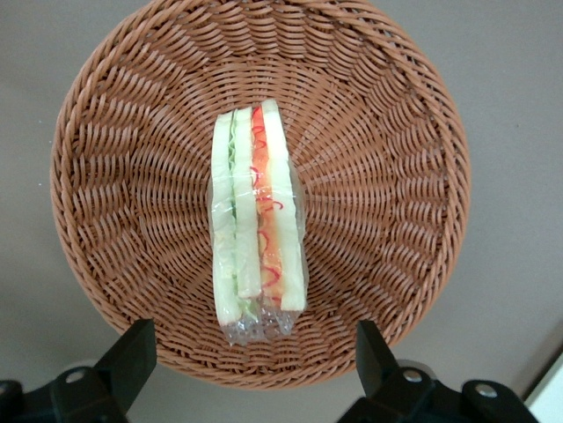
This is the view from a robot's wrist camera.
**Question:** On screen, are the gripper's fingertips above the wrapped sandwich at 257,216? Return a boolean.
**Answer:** False

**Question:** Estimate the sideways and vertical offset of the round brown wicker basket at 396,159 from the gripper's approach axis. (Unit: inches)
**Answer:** Right: 4 in / up: 3 in

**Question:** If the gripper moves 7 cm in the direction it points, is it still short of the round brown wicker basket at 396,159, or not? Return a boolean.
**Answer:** True

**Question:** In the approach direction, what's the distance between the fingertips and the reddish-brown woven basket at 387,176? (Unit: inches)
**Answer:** 5 in

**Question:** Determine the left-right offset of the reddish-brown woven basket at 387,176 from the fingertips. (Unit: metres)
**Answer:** Right: 0.10 m

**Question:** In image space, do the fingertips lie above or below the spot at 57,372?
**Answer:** Above

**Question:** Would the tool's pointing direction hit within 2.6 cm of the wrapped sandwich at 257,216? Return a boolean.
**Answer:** False

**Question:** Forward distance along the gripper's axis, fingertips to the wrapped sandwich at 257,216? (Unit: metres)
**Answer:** 0.04 m

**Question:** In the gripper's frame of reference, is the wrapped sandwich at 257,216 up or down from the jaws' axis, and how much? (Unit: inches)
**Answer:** Up: 2 in

